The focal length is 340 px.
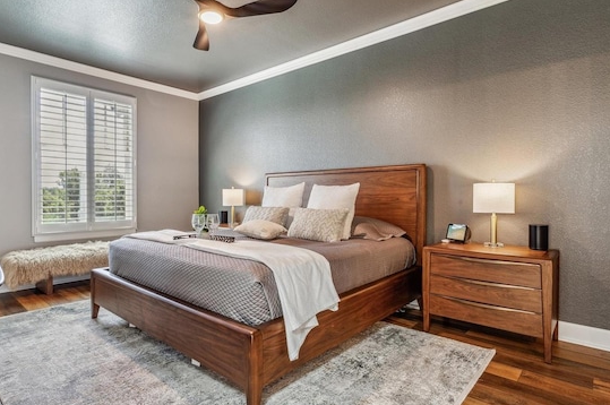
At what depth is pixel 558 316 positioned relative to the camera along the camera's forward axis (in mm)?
2743

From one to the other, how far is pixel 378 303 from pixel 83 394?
202cm

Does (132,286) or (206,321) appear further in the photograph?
(132,286)

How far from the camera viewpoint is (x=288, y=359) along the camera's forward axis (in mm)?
1876

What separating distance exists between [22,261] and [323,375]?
3364 millimetres

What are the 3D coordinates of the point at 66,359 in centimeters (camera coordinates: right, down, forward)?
(-160, 105, 222)

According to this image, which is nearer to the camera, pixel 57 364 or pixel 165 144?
pixel 57 364

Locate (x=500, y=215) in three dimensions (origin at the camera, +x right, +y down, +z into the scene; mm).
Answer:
(1662, 110, 3009)

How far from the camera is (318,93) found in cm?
420

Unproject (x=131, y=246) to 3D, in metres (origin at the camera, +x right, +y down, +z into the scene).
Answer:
(-1.39, 0.35, 2.68)

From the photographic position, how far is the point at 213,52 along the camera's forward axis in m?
4.06

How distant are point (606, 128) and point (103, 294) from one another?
4058mm

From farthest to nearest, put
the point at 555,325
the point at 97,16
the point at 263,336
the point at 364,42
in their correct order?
1. the point at 364,42
2. the point at 97,16
3. the point at 555,325
4. the point at 263,336

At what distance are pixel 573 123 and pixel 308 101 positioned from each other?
2.64 m

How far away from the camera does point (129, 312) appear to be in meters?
2.50

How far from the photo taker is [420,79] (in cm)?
340

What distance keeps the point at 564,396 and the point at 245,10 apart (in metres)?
3.16

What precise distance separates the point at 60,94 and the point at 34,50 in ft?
1.74

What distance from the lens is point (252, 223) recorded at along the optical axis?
3240 millimetres

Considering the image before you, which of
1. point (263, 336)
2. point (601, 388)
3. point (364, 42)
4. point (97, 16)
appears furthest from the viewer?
point (364, 42)

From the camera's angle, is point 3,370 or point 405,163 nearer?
point 3,370

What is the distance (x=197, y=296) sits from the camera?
2.03 m

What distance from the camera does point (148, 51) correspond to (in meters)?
3.96
